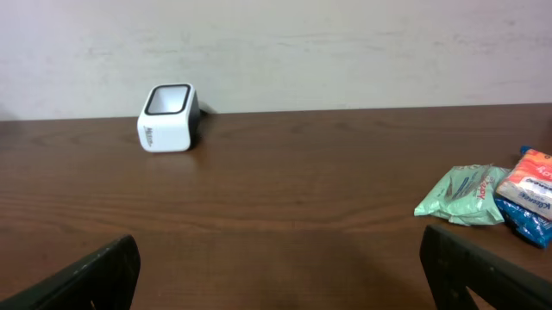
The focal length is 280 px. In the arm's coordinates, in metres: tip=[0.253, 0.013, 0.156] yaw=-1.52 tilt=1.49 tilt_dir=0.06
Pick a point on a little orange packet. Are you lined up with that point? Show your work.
Little orange packet: pixel (526, 186)
Going straight down, the gripper lands: below the image
Gap right in the image ≈ 0.254 m
Gap up in the image ≈ 0.169 m
Image right, in the arm's axes = (cos(yaw), sin(yaw)) = (cos(-1.52), sin(-1.52)) = (0.051, -0.999)
Image up, in the arm's axes = (-sin(yaw), cos(yaw)) = (0.999, 0.051)
Move = gap right × image right + gap up × image up = 0.254 × (0.051, -0.999) + 0.169 × (0.999, 0.051) = (0.182, -0.245) m
Goal = tip + move = (0.253, 0.013) + (0.182, -0.245) = (0.435, -0.232) m
Length of the move = √(0.182² + (-0.245)²) = 0.305 m
Lined up (within 0.02 m)? 0.305 ≥ 0.02, so no
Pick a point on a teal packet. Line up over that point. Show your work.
Teal packet: pixel (459, 201)
Going straight down, the gripper lands: below the image
Gap right in the image ≈ 0.197 m
Gap up in the image ≈ 0.179 m
Image right, in the arm's axes = (cos(yaw), sin(yaw)) = (cos(-1.52), sin(-1.52)) = (0.051, -0.999)
Image up, in the arm's axes = (-sin(yaw), cos(yaw)) = (0.999, 0.051)
Move = gap right × image right + gap up × image up = 0.197 × (0.051, -0.999) + 0.179 × (0.999, 0.051) = (0.189, -0.188) m
Goal = tip + move = (0.253, 0.013) + (0.189, -0.188) = (0.442, -0.175) m
Length of the move = √(0.189² + (-0.188)²) = 0.267 m
Lined up before moving (within 0.02 m)? 0.267 ≥ 0.02, so no
